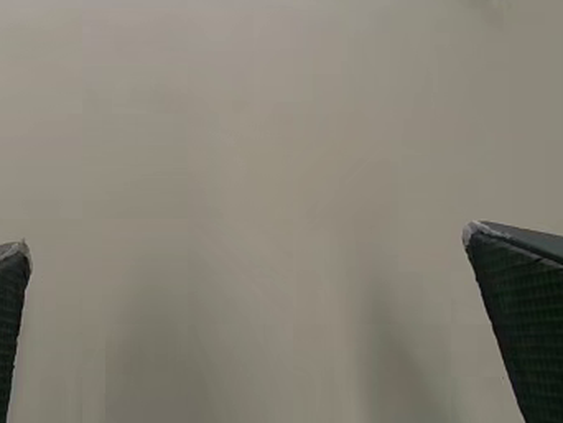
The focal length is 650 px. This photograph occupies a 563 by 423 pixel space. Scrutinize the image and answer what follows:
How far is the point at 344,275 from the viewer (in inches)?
5.38

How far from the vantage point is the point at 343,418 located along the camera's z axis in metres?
0.125

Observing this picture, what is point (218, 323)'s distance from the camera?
12.8 cm

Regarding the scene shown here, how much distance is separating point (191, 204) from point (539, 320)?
7.3cm

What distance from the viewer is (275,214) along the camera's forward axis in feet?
0.461

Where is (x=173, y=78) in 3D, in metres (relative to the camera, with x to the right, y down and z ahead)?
(-0.026, -0.032, 0.153)

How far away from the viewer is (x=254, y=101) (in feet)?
0.505

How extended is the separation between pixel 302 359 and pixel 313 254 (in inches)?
0.87

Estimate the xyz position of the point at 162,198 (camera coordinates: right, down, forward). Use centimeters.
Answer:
(-2.6, -0.3, 13.7)

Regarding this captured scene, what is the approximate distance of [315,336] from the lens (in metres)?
0.130

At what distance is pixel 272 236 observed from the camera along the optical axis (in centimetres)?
13.8

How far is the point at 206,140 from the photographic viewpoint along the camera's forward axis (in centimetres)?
14.6

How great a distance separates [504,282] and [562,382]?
0.017 metres

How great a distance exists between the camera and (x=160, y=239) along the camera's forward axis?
5.21 inches

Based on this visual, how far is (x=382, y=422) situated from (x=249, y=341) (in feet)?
0.094

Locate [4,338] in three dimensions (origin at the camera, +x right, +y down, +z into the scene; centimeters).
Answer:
(-3.9, 1.8, 8.7)
